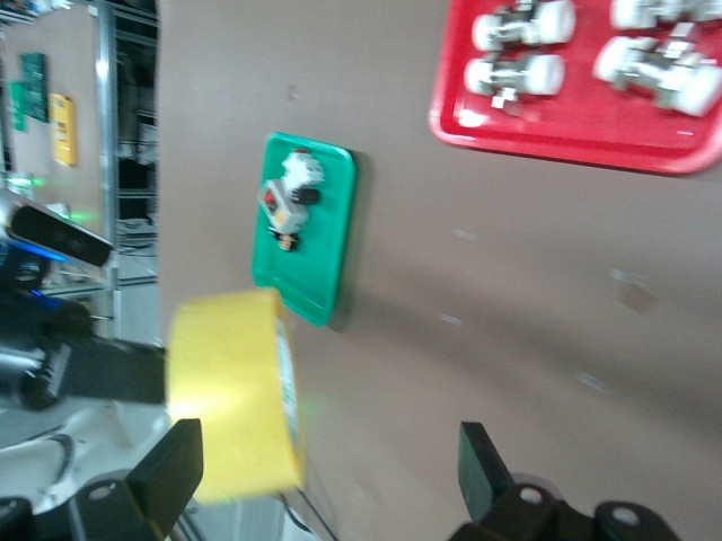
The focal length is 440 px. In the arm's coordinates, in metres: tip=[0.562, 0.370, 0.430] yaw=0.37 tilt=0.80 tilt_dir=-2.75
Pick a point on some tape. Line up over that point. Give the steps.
Tape: pixel (229, 371)
Where the gripper would land: (640, 287)
Offset right in the image ≈ -0.058 m
Offset up in the image ≈ 0.012 m (measured parallel to the ground, though from here the point appears below the landing spot)
Image right, in the arm's axes = (cos(yaw), sin(yaw)) = (cos(0.37), sin(0.37)) = (0.932, 0.362)
Image up, in the arm's axes = (-sin(yaw), cos(yaw)) = (-0.362, 0.932)
Move = offset right * image right + offset up * image up = -0.058 * (0.932, 0.362) + 0.012 * (-0.362, 0.932) = (-0.058, -0.010) m
Target = tip + move = (0.562, 0.370) + (-0.058, -0.010) = (0.504, 0.360) m
Distance to move = sqrt((-0.058)^2 + (-0.010)^2) = 0.059 m
Lined up already (within 0.02 m)? 0.059 >= 0.02, so no
